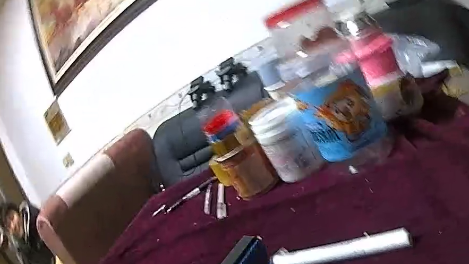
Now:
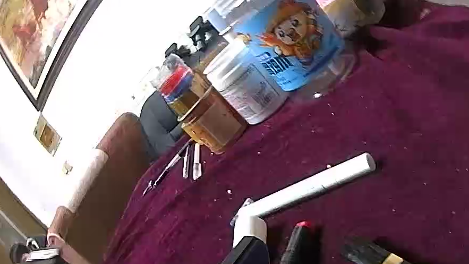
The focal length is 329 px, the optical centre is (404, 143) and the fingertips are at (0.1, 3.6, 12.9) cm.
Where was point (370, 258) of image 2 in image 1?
out of view
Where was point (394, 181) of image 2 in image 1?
[428, 257]
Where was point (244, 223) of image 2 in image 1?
out of view
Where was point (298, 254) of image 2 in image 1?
out of view
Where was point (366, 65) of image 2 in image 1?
[405, 151]
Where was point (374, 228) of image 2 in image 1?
out of view
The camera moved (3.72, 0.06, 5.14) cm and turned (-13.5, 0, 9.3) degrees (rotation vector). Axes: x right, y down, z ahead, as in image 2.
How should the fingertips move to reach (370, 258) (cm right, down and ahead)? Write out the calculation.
Match in image 1: out of view, so can't triangulate
Depth by eye ≈ 16.7 cm
Right of the camera ≈ -1.8 cm
Down from the camera ≈ 6.1 cm
Offset = (right, down, depth) - fingertips = (-1.8, 6.1, 16.7) - (0.1, 3.6, 12.9) = (-1.9, 2.5, 3.8) cm
Between the fingers? no
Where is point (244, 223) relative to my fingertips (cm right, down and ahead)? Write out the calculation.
Match in image 1: out of view, so can't triangulate
Depth by eye ≈ 23.5 cm
Right of the camera ≈ -12.8 cm
Down from the camera ≈ 6.4 cm
Offset = (right, down, depth) - fingertips = (-12.8, 6.4, 23.5) - (0.1, 3.6, 12.9) = (-12.9, 2.8, 10.6) cm
Between the fingers? no
